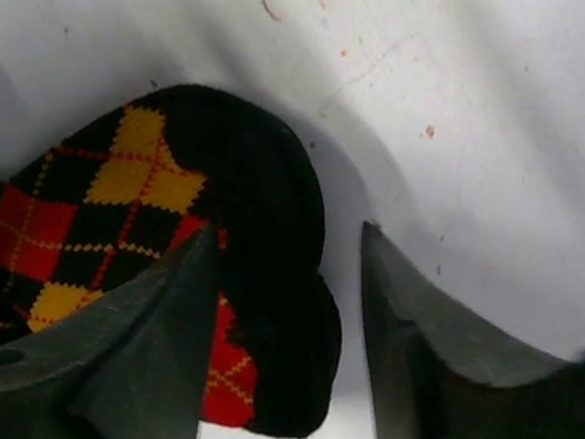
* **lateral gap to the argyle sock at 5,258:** 4 in left
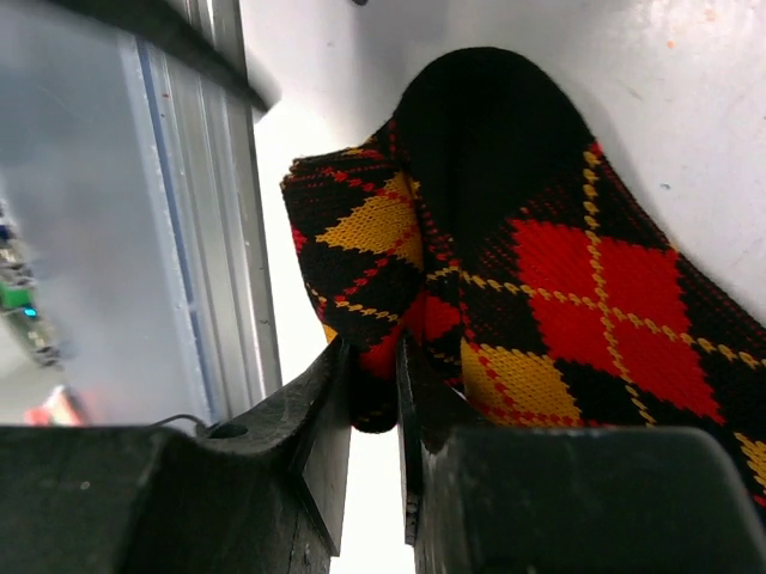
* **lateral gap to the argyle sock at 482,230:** 1 in right
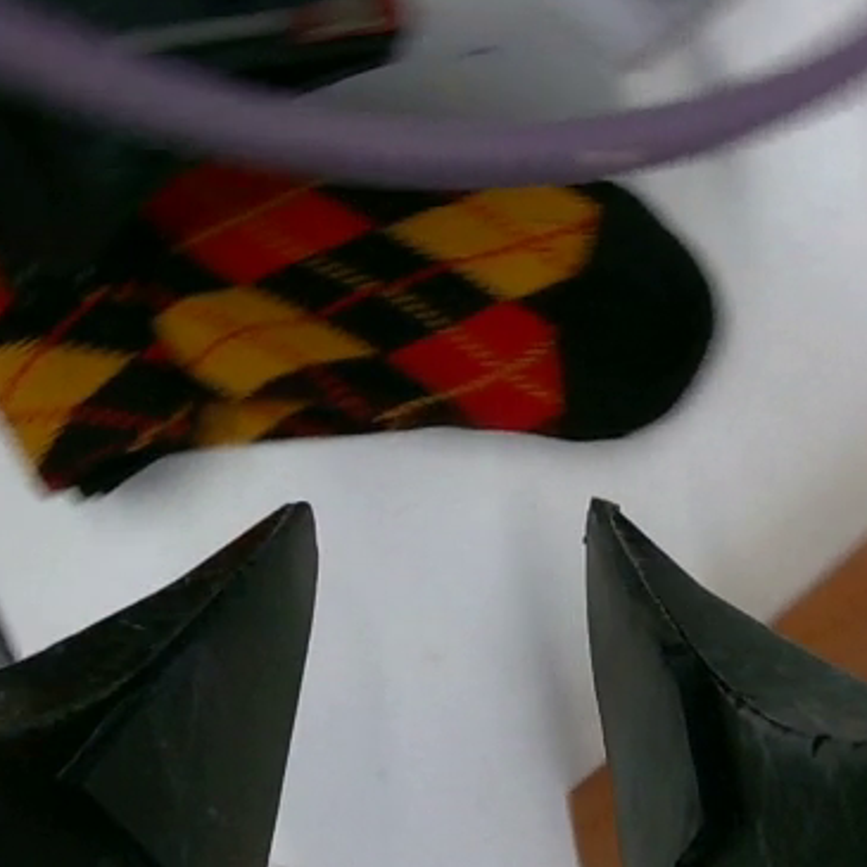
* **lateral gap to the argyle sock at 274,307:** 2 in left
